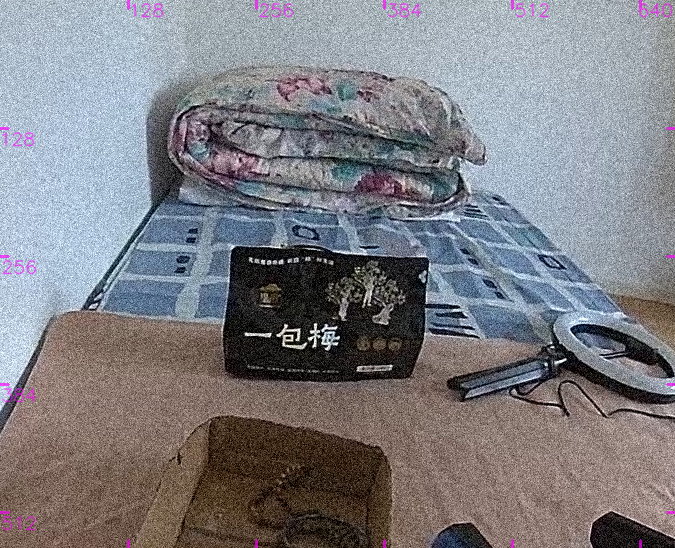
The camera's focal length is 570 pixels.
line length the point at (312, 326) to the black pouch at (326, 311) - 0.02 m
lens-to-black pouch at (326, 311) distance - 0.65 m
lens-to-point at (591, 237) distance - 1.97 m
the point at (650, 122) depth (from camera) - 1.81 m
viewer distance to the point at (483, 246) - 1.28 m
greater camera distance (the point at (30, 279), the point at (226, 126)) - The point at (226, 126)
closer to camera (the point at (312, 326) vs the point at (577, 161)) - The point at (312, 326)
